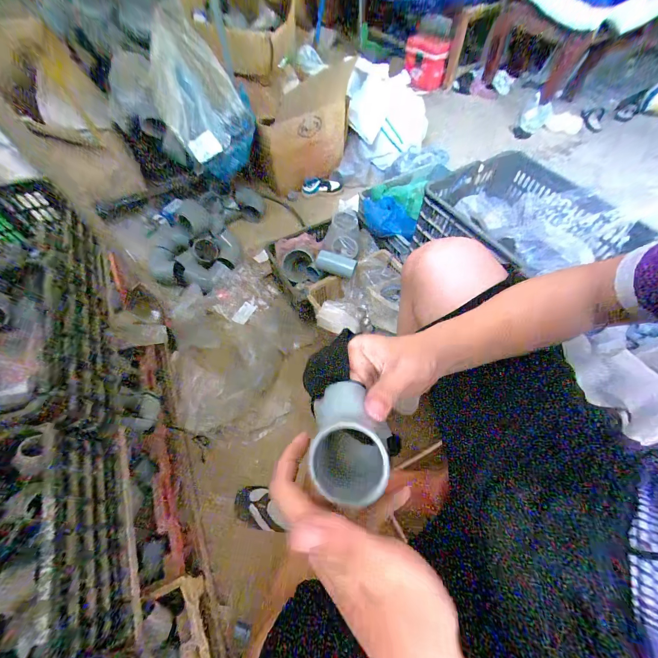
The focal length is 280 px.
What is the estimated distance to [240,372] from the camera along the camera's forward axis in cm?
97.9

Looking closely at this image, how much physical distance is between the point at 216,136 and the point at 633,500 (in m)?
1.448

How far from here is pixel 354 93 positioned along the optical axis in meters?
1.414

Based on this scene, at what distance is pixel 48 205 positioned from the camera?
2.423 ft

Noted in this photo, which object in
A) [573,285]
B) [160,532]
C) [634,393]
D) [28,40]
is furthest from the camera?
[28,40]

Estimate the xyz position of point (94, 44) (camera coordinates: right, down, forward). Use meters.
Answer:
(-0.916, -1.111, 1.108)

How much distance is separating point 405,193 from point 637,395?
97.7 centimetres

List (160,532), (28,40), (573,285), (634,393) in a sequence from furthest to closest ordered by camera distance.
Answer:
(28,40) > (160,532) > (634,393) > (573,285)

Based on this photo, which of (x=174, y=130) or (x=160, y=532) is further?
(x=174, y=130)

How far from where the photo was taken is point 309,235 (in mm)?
1125

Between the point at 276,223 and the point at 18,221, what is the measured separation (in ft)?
3.026

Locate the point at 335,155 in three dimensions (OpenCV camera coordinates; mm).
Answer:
(34, -895, 1468)

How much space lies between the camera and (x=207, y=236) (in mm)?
1176

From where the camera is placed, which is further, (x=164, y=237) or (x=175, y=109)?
(x=164, y=237)

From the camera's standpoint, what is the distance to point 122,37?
1.008 metres

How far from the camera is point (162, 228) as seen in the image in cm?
134.7

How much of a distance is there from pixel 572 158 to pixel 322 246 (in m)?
2.055

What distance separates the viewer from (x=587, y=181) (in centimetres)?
195.2

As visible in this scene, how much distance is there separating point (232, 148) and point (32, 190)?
702mm

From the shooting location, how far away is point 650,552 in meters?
0.248

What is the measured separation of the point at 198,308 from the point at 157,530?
680mm

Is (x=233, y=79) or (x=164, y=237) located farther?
(x=164, y=237)

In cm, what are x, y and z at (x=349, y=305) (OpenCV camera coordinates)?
(6.6, -7.7, 92.7)
